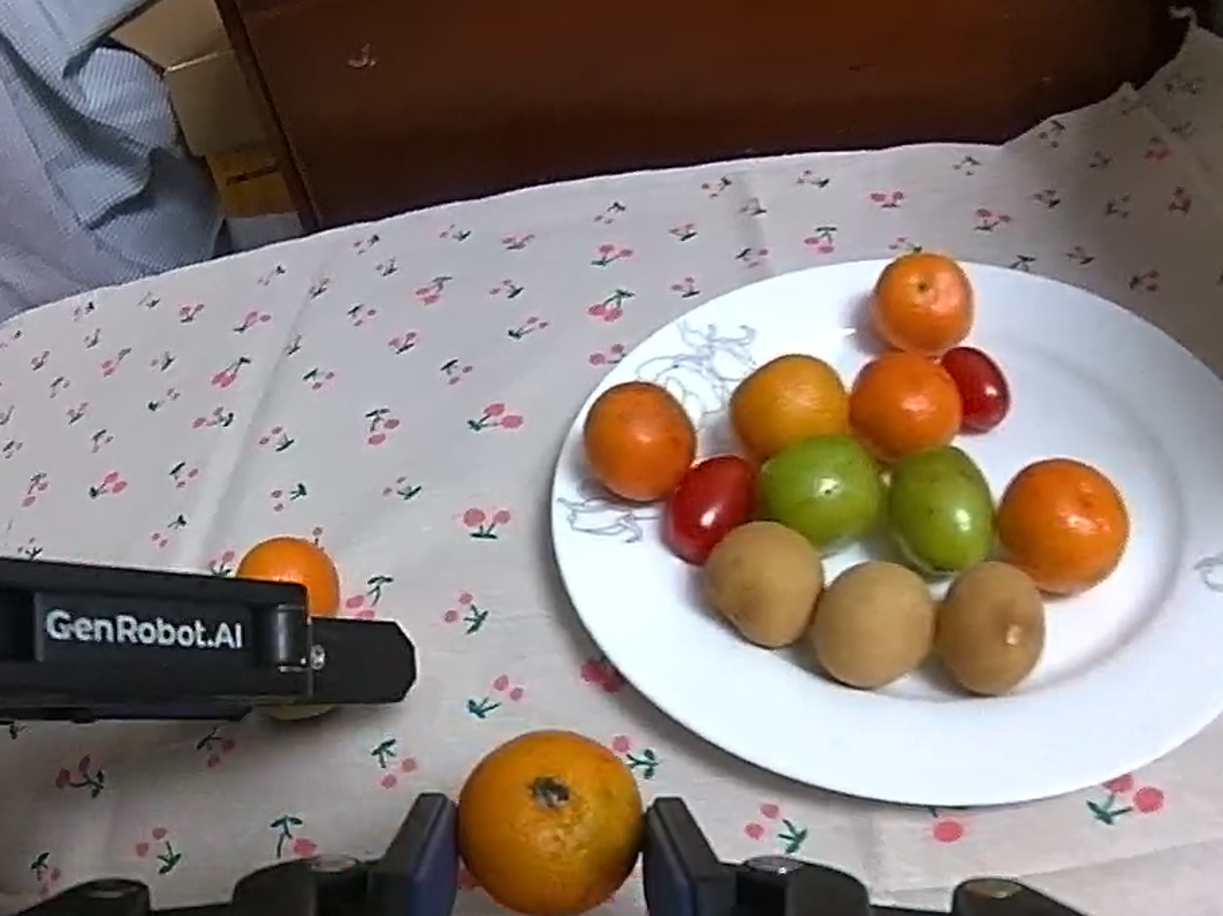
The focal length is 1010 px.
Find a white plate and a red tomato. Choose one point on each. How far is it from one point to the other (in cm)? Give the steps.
White plate: at (1160, 647), depth ≈ 20.6 cm
Red tomato: at (711, 502), depth ≈ 25.4 cm
Gap in the image plane ≈ 11.0 cm
Depth gap = 25.4 − 20.6 = 4.8 cm
Distance = √(gap in the image plane² + depth gap²) = √(11.0² + 4.8²) = 12.0 cm
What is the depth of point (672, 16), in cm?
38.9
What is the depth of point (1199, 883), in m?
0.174
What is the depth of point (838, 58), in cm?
38.3
